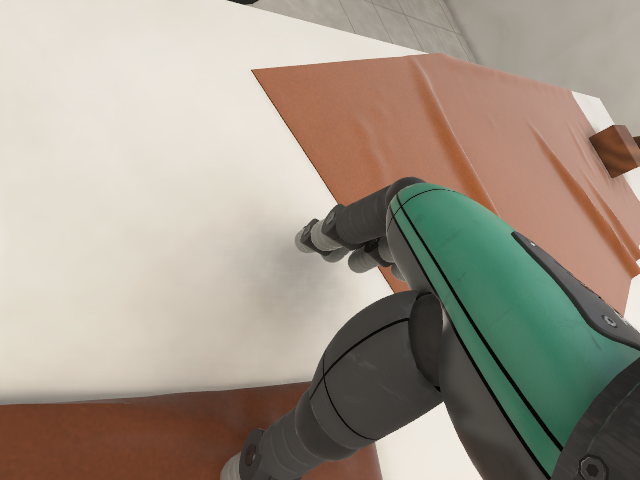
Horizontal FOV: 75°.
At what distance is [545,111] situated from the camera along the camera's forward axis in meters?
0.708

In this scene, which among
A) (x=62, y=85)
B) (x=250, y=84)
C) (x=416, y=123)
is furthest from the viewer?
(x=416, y=123)

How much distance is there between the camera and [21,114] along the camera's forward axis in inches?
7.45

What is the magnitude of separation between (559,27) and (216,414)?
3.069 metres

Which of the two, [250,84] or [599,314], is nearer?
[599,314]

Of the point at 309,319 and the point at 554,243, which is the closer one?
the point at 309,319

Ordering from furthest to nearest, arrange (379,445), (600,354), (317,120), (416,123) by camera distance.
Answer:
(416,123) → (317,120) → (379,445) → (600,354)

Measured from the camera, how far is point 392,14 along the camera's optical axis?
2.337 metres

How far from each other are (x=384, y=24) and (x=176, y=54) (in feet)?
7.423

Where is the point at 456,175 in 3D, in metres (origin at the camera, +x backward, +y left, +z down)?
(-0.419, -0.138, -0.065)

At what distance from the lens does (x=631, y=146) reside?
79.9 cm

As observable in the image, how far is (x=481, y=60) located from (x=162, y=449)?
3.215 metres

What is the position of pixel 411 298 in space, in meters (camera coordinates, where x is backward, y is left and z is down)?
(-0.102, -0.022, 0.014)

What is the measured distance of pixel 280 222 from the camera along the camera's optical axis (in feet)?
0.843

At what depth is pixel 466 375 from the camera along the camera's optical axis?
8.1 centimetres

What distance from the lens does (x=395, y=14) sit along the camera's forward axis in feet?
7.749

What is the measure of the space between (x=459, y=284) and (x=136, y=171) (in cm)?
17.9

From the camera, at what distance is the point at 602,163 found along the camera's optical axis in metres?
0.802

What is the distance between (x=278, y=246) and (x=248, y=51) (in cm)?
15.3

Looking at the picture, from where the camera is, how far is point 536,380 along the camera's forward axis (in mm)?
71

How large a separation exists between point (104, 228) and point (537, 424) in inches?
7.35

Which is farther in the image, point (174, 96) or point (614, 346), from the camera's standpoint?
point (174, 96)

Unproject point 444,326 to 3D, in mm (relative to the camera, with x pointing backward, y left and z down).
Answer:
(-91, -27, 19)
